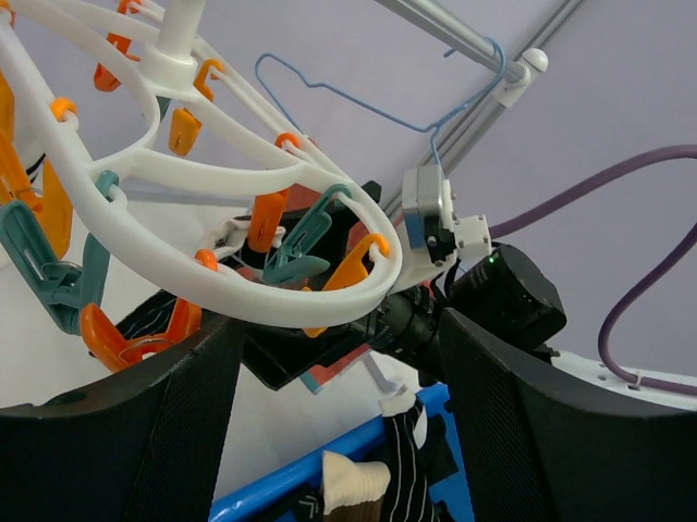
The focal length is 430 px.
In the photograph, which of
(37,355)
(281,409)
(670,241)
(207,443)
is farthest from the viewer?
(670,241)

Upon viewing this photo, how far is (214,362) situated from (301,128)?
26.47 inches

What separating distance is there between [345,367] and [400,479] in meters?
0.215

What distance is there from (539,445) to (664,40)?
88.7 cm

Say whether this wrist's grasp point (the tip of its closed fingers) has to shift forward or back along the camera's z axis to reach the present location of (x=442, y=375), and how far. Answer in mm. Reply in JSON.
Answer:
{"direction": "forward", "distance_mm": 177}

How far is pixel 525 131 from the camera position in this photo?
0.862 metres

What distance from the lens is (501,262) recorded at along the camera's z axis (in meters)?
0.280

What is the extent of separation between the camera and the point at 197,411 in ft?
0.323

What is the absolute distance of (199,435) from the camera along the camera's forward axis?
100 mm

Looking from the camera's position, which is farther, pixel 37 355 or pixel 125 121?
pixel 125 121

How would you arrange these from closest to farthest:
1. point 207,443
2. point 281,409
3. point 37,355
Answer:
point 207,443
point 37,355
point 281,409

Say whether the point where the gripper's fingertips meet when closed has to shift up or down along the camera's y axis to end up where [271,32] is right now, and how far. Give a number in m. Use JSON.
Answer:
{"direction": "up", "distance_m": 0.322}

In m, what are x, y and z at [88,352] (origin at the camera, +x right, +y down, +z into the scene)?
(-0.275, 0.095, 0.447)

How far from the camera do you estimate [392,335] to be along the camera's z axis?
0.977ft

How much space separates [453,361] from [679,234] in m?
0.775

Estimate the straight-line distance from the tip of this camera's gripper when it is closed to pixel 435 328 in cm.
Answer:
17.2

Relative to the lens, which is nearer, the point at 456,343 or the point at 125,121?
the point at 456,343

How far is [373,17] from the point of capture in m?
0.619

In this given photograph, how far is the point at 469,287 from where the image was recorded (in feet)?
0.970

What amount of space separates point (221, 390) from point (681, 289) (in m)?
0.827

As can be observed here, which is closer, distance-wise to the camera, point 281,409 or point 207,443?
point 207,443

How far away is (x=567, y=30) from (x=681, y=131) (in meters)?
0.279

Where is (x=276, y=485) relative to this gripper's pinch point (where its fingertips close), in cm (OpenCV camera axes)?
(-5.6, 16.3, 19.6)

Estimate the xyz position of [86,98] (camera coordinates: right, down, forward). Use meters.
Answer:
(-0.316, -0.198, 0.508)

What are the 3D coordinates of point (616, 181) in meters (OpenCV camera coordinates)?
(0.478, -0.147, 0.757)

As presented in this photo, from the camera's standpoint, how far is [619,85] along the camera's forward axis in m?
0.745

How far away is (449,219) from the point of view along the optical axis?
0.242 meters
